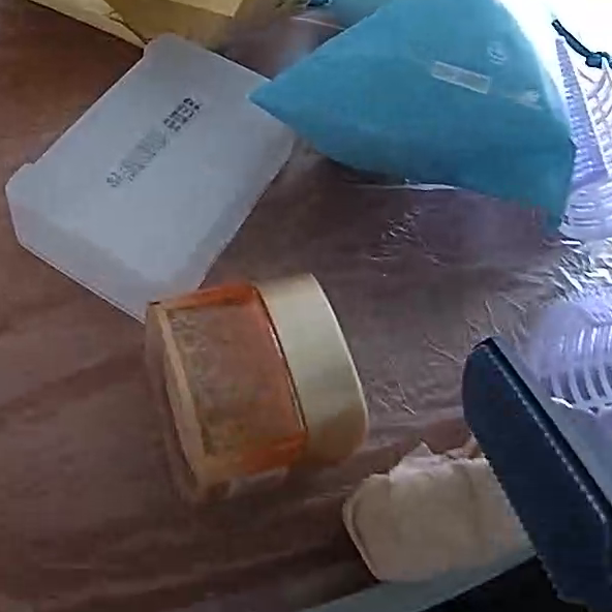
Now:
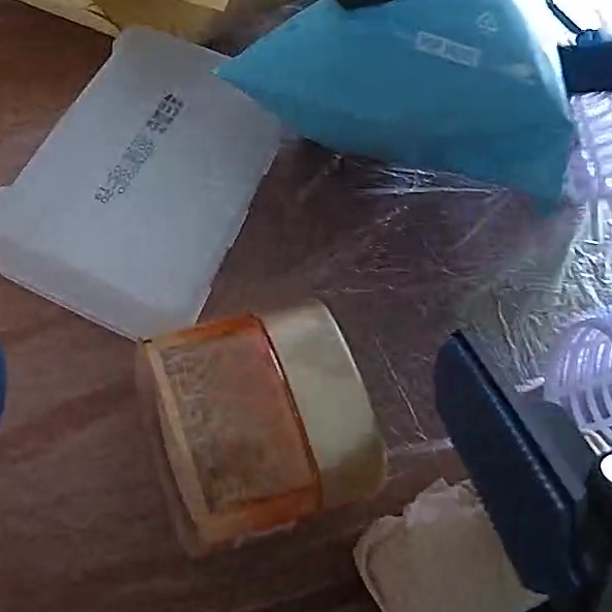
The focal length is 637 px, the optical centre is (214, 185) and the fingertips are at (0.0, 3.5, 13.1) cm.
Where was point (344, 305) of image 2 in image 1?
[338, 286]
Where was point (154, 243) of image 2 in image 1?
[164, 224]
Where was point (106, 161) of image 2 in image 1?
[122, 152]
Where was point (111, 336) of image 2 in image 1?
[121, 314]
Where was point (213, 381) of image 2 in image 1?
[213, 339]
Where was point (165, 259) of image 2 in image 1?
[174, 238]
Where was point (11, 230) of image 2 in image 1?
[36, 205]
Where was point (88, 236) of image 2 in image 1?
[103, 216]
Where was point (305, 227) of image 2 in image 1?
[307, 220]
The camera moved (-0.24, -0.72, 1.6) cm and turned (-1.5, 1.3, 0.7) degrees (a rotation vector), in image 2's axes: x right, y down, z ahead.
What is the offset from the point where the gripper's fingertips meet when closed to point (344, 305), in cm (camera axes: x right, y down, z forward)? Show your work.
Match in image 1: (338, 286)
Lens distortion: small
Corrected for the turn = (338, 286) rotated by (1.5, -1.3, -0.7) degrees = (324, 267)
Parallax in y = 267 - 305 = -38 px
Pixels from centre = 267 - 185 = 82 px
Depth = (focal length * move down - pixels from centre * move ahead) / parallax = (637 * (-0.72) - 82 * 1.6) / (-38) = (-458.64 - 131.2) / (-38) = -589.84 / (-38) = 15.5 cm
Right of the camera = (x - centre x) * depth / focal length = (344 - 214) * 15.5 / 637 = 3.2 cm
Down from the camera = (y - centre y) * depth / focal length = (305 - 185) * 15.5 / 637 = 2.9 cm
Offset = (right, down, depth) - fingertips = (3.2, 2.9, 15.5) - (0.0, 3.5, 13.1) = (3.2, -0.6, 2.4) cm
Between the fingers? no
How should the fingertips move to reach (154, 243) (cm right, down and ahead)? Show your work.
Match in image 1: (164, 224)
Lens distortion: small
Corrected for the turn = (164, 224) rotated by (1.5, -1.3, -0.7) degrees = (150, 208)
Parallax in y = 208 - 243 = -35 px
Pixels from centre = 208 - 185 = 23 px
Depth = (focal length * move down - pixels from centre * move ahead) / parallax = (637 * (-0.72) - 23 * 1.6) / (-35) = (-458.64 - 36.8) / (-35) = -495.44 / (-35) = 14.2 cm
Right of the camera = (x - centre x) * depth / focal length = (154 - 214) * 14.2 / 637 = -1.3 cm
Down from the camera = (y - centre y) * depth / focal length = (243 - 185) * 14.2 / 637 = 1.3 cm
Offset = (right, down, depth) - fingertips = (-1.3, 1.3, 14.2) - (0.0, 3.5, 13.1) = (-1.3, -2.2, 1.1) cm
Between the fingers? no
